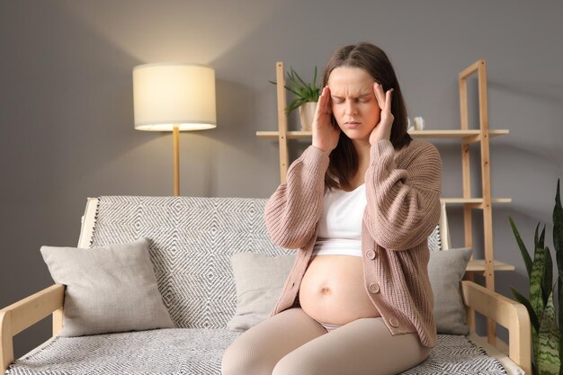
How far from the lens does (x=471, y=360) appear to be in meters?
1.87

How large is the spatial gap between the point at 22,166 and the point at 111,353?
186 centimetres

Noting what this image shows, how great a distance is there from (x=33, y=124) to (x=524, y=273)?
2.67 meters

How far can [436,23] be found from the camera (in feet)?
12.0

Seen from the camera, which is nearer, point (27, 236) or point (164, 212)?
point (164, 212)

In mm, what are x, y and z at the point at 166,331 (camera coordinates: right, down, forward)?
(-382, 479, 2322)

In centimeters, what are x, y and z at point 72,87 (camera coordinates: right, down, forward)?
(-108, -52, 361)

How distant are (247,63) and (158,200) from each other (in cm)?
127

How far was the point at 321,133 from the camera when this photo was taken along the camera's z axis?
191 cm

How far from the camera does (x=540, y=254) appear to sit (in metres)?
2.42

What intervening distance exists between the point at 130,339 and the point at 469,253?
46.0 inches

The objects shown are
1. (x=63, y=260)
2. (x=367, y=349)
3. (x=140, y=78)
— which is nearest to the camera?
(x=367, y=349)

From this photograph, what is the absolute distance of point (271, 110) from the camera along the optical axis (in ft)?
11.9

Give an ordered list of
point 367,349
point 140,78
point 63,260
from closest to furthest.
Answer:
point 367,349 < point 63,260 < point 140,78

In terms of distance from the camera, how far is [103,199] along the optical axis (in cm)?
262

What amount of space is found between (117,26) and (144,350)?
2089mm

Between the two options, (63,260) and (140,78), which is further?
(140,78)

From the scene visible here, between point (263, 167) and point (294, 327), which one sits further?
point (263, 167)

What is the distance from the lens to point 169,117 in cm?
319

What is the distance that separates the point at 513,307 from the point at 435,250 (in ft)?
2.04

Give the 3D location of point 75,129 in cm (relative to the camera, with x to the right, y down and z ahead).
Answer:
(-107, -30, 360)

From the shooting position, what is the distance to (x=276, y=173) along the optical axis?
3627mm

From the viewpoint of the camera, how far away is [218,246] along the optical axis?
2527 millimetres
